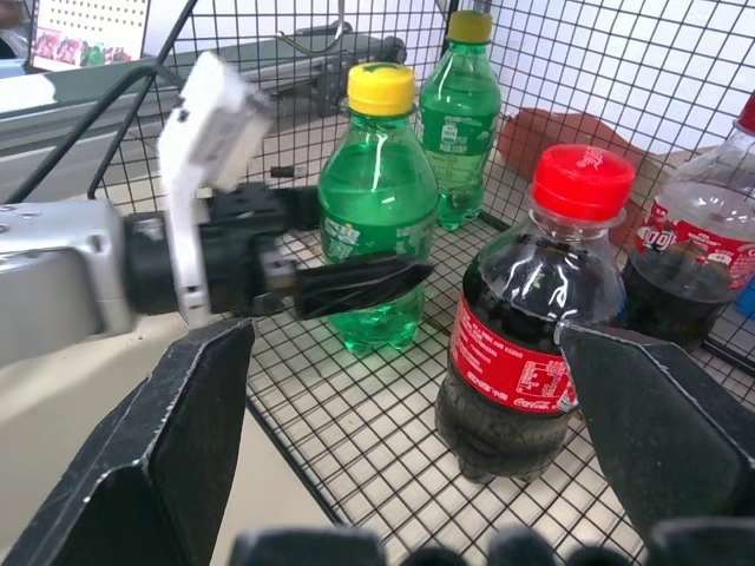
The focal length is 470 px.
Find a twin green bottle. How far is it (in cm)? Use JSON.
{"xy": [459, 111], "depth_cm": 36.8}
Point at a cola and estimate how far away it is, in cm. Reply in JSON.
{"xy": [524, 323], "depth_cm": 17.1}
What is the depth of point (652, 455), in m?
0.073
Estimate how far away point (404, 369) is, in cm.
29.5
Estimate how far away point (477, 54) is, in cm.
35.5
